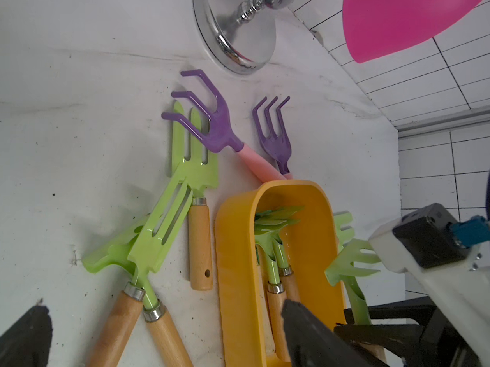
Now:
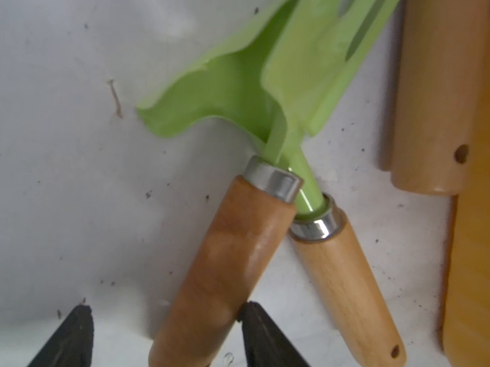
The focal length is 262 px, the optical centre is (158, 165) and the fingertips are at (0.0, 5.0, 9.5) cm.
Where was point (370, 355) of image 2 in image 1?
out of view
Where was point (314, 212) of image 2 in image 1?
[153, 307]
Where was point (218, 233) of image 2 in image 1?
[112, 315]
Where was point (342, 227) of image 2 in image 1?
[163, 313]
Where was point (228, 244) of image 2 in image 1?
[116, 320]
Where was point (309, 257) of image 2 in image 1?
[152, 329]
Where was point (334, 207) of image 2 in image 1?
[161, 304]
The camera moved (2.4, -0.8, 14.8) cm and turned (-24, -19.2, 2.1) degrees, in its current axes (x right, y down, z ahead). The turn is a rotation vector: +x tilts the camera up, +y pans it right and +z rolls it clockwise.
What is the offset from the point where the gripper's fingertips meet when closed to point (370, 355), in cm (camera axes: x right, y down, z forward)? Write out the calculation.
In image 1: out of view, so can't triangulate
Estimated depth ~ 11.5 cm
Right of the camera ~ 9.3 cm
Down from the camera ~ 7.8 cm
From the fingertips = (right, down, depth) - fingertips = (9.3, 7.8, 11.5) - (0.0, 5.0, 9.5) = (9.3, 2.8, 2.0) cm
If I closed now, would that point be between the fingertips? no
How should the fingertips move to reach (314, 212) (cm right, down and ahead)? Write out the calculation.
In image 1: (153, 307)
Lens distortion: small
Without the rotation = (153, 307) rotated by (24, 19.2, -2.1) degrees = (243, 187)
Parallax in x = 243 - 314 = -71 px
Pixels from centre = 243 - 158 = 85 px
Depth = (focal length * move right - pixels from centre * move ahead) / parallax = (262 * 2.4 - 85 * 14.8) / (-71) = (628.8 - 1258) / (-71) = -629.2 / (-71) = 8.9 cm
Right of the camera = (x - centre x) * depth / focal length = (314 - 158) * 8.9 / 262 = 5.3 cm
Down from the camera = (y - centre y) * depth / focal length = (212 - 165) * 8.9 / 262 = 1.6 cm
From the fingertips = (right, down, depth) - fingertips = (5.3, 1.6, 8.9) - (0.0, 5.0, 9.5) = (5.3, -3.4, -0.6) cm
If I closed now, would that point be between the fingertips? no
